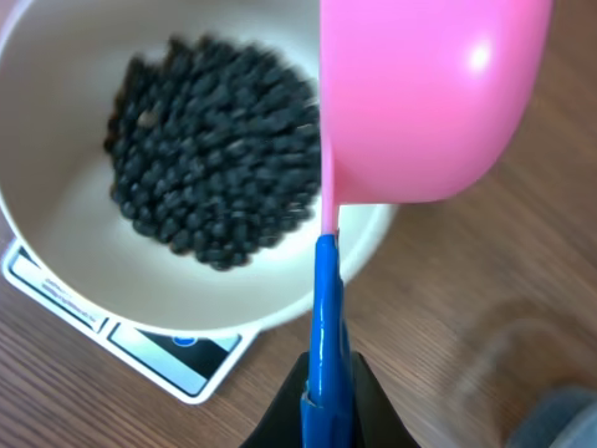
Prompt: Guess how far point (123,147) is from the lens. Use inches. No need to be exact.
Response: 9 inches

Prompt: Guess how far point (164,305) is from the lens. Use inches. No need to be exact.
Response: 7 inches

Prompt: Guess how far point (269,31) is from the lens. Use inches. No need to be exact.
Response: 8 inches

